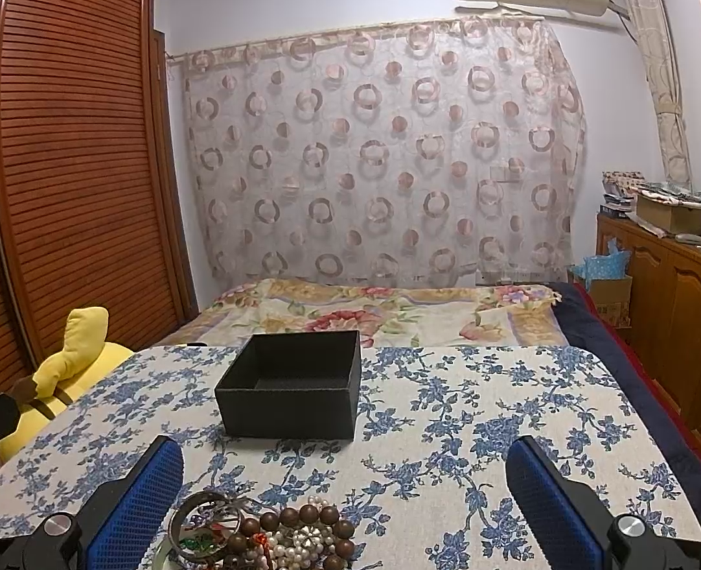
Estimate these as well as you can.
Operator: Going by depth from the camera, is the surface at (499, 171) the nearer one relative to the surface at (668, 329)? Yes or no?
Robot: no
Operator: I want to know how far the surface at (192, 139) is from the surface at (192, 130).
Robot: 0.06 meters
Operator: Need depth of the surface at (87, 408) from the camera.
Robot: 0.42 meters
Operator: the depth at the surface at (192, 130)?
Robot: 2.21 meters
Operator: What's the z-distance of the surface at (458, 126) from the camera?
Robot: 2.00 meters
